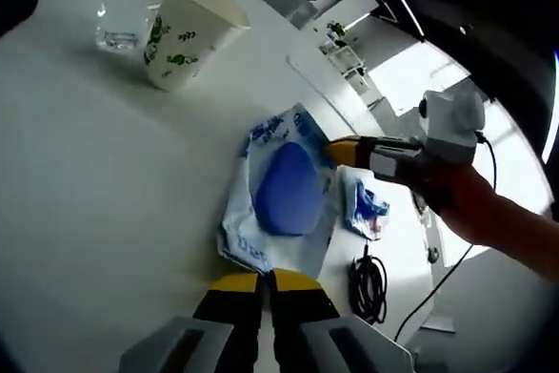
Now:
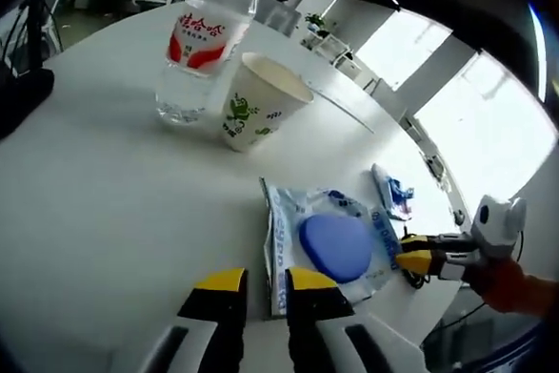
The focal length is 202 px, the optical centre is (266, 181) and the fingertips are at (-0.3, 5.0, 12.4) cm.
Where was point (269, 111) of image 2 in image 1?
[181, 31]
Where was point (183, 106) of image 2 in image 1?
[110, 28]
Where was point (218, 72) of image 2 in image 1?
out of view
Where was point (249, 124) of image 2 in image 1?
[161, 48]
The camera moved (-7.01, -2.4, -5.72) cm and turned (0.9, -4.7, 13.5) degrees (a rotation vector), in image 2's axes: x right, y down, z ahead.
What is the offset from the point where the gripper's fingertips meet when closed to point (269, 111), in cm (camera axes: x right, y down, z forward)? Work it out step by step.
Match in image 1: (181, 31)
Lens distortion: too large to triangulate
Depth ≈ 15.7 cm
Right of the camera ≈ 0.2 cm
Down from the camera ≈ -5.7 cm
From the fingertips = (right, down, depth) − fingertips = (0.2, -5.7, 15.7) − (-0.3, 5.0, 12.4) = (0.5, -10.7, 3.3) cm
Between the fingers? no
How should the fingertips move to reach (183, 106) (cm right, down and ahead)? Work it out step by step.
Match in image 1: (110, 28)
Lens distortion: too large to triangulate
Depth ≈ 15.8 cm
Right of the camera ≈ -7.4 cm
Down from the camera ≈ -6.6 cm
From the fingertips = (right, down, depth) − fingertips = (-7.4, -6.6, 15.8) − (-0.3, 5.0, 12.4) = (-7.1, -11.6, 3.4) cm
Between the fingers? no
